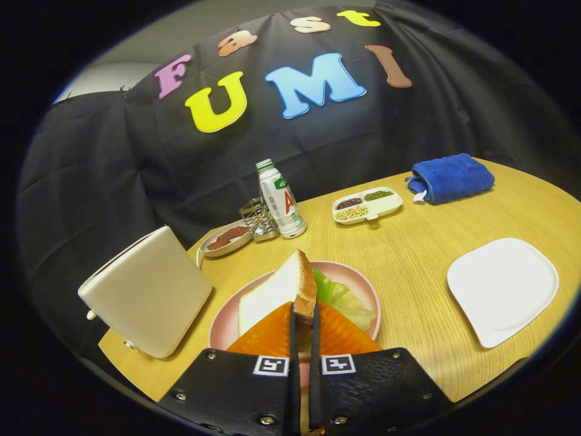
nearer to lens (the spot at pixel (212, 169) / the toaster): toaster
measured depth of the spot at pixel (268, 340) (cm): 8.5
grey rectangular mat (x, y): Can't see any grey rectangular mat
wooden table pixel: (416, 254)
